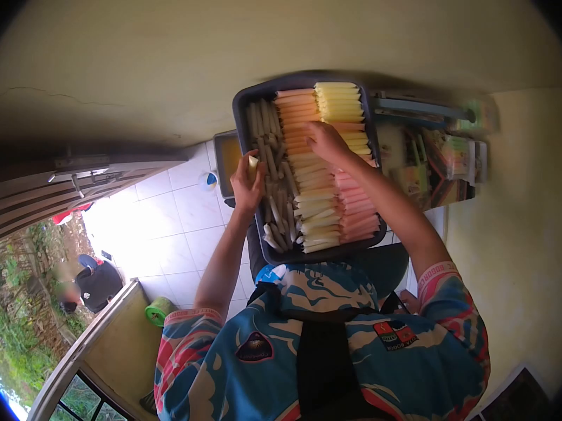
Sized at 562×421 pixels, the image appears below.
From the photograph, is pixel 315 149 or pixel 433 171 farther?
pixel 433 171

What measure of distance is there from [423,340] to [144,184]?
1.667 metres

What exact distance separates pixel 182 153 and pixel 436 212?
1685 mm

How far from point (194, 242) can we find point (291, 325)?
1.322 m

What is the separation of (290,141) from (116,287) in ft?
7.501

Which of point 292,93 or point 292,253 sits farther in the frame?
point 292,253

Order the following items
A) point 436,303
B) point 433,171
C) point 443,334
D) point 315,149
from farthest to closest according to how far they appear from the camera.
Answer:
1. point 433,171
2. point 315,149
3. point 436,303
4. point 443,334

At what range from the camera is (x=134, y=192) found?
1.331 m

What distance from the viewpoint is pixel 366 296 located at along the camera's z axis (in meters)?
0.460

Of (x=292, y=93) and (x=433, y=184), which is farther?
(x=433, y=184)

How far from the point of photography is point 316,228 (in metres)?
0.602

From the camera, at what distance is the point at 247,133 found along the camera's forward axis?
1.800ft

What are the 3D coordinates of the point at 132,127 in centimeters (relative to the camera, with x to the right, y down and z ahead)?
(-55.8, -31.3, 62.6)

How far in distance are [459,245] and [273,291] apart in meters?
1.444

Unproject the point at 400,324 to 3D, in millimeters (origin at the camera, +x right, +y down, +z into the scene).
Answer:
(163, 155, 231)

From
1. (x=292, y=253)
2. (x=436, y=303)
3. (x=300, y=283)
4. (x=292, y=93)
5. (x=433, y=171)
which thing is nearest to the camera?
(x=436, y=303)

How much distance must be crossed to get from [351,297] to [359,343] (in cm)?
20.0

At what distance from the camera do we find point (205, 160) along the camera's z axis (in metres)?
1.319

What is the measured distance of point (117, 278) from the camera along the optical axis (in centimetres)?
173.9

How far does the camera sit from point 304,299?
1.215 feet

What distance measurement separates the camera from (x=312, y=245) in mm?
614

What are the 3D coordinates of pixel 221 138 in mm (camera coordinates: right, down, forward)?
(-362, -435, 1223)

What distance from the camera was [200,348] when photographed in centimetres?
24.2
